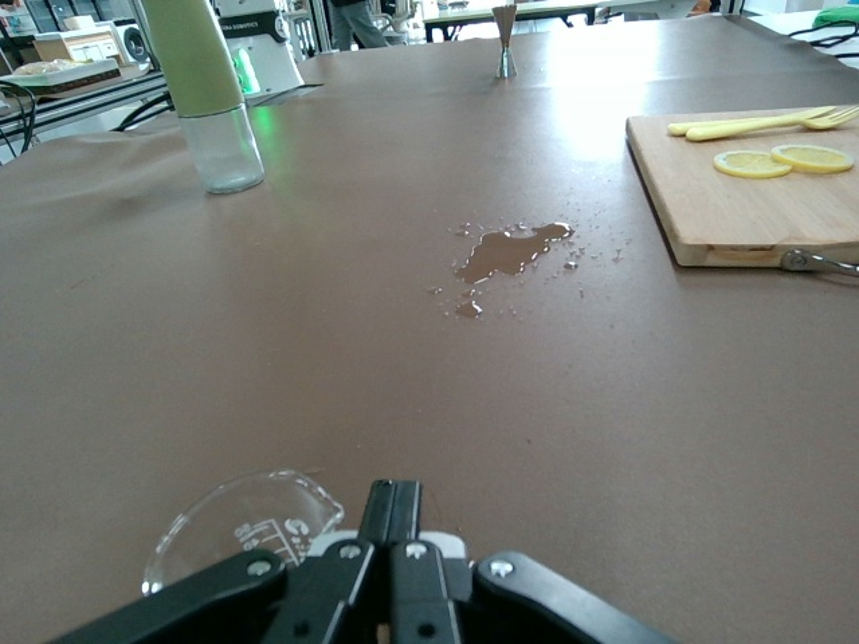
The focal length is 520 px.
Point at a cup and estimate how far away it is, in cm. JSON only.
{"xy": [244, 527], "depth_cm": 21.0}
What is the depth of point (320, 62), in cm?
145.7
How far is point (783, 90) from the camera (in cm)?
68.7
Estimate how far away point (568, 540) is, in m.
0.192
